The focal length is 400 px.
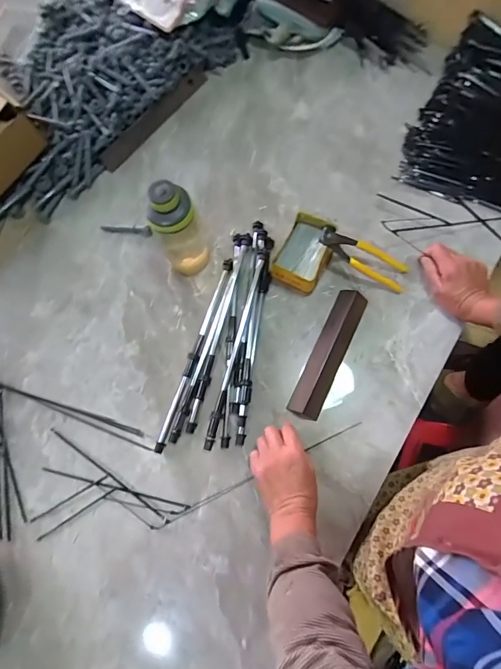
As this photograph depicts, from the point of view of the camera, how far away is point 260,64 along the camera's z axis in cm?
82.2

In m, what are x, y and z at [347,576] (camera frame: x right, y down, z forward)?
(0.155, 0.385, 0.635)

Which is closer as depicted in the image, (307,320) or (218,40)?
(307,320)

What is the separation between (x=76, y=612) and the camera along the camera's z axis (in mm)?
557

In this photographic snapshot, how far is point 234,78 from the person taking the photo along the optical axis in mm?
830

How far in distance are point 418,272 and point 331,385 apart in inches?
9.56

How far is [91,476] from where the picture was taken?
608mm

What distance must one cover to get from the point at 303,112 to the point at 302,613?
0.818 m

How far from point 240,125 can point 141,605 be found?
83.0 centimetres

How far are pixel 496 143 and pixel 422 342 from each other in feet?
1.305

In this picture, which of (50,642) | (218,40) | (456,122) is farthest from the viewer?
(218,40)

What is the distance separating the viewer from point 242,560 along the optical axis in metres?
0.566

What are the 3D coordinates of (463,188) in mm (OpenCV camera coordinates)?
(382, -262, 717)

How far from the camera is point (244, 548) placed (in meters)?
0.568

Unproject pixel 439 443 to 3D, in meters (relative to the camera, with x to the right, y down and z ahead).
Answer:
(0.523, 0.300, 1.106)

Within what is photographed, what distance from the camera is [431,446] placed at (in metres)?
1.103

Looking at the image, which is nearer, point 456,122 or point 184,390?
point 184,390

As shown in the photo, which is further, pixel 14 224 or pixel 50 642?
pixel 14 224

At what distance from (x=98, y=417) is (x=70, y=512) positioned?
0.141 meters

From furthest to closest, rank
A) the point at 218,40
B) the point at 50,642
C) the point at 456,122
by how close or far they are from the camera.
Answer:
1. the point at 218,40
2. the point at 456,122
3. the point at 50,642

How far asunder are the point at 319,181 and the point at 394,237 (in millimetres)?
183

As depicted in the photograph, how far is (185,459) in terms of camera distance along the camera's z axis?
609mm

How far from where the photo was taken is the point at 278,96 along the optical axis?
800mm
